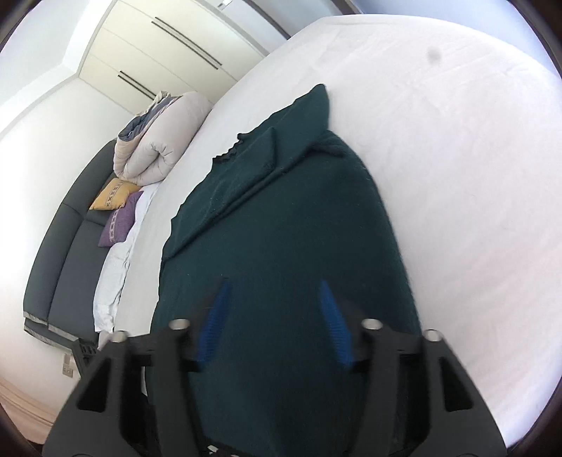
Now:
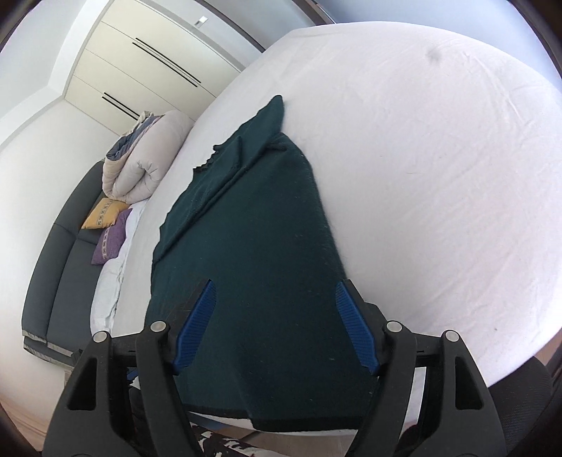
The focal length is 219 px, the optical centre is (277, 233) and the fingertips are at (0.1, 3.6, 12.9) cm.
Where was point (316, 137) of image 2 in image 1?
[380, 147]
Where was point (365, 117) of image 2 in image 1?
[446, 134]
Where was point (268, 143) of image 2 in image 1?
[315, 143]
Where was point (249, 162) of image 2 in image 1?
[289, 163]
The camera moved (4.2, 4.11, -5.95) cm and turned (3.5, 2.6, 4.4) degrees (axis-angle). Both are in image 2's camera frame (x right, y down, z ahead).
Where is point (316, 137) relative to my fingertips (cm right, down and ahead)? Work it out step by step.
Same point in image 1: (380, 147)
Lens distortion: too large to triangulate
Depth ≈ 27.0 cm
Right of the camera ≈ 5.1 cm
Down from the camera ≈ -12.9 cm
Offset = (right, down, depth) − fingertips = (5.1, -12.9, 27.0) − (0.1, 3.6, 12.9) = (5.0, -16.5, 14.1) cm
Between the fingers? no
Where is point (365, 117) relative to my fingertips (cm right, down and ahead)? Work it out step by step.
Same point in image 1: (446, 134)
Lens distortion: too large to triangulate
Depth ≈ 21.8 cm
Right of the camera ≈ 10.4 cm
Down from the camera ≈ -13.8 cm
Offset = (right, down, depth) − fingertips = (10.4, -13.8, 21.8) − (0.1, 3.6, 12.9) = (10.3, -17.4, 8.9) cm
Between the fingers? no
